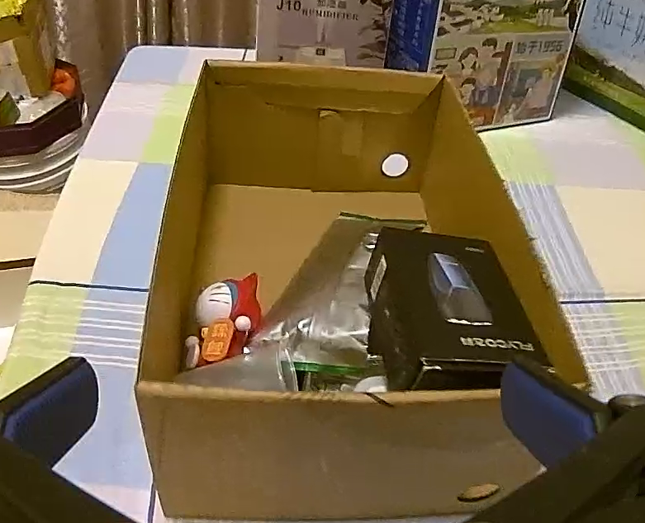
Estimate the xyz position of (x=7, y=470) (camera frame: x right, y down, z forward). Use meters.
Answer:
(-0.042, 0.029, 0.072)

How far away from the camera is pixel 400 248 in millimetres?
380

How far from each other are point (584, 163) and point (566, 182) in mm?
59

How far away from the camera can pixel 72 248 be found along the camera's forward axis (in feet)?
1.614

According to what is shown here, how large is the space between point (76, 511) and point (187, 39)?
1700 mm

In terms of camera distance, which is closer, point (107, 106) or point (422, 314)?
point (422, 314)

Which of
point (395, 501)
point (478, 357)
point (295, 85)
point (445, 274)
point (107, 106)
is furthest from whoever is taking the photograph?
point (107, 106)

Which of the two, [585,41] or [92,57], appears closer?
[585,41]

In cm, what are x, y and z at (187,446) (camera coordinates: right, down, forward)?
(-6.2, 8.7, 27.4)

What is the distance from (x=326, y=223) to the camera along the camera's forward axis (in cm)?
54.8

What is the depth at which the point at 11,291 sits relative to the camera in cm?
69.4

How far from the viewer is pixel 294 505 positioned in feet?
1.055

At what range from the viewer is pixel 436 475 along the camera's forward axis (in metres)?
0.308

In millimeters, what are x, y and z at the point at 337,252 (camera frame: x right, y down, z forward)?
(11, -7, 457)

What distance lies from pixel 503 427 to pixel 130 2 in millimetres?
1604

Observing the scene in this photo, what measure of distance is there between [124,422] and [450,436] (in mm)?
212

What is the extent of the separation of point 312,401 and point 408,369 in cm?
6.9

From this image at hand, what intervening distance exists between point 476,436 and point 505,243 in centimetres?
14.6

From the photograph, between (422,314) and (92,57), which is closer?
(422,314)

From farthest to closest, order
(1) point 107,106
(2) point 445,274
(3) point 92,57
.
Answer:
(3) point 92,57 > (1) point 107,106 > (2) point 445,274

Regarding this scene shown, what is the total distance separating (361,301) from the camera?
1.325 feet

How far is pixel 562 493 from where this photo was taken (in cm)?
7.1

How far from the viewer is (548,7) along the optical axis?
2.019 feet
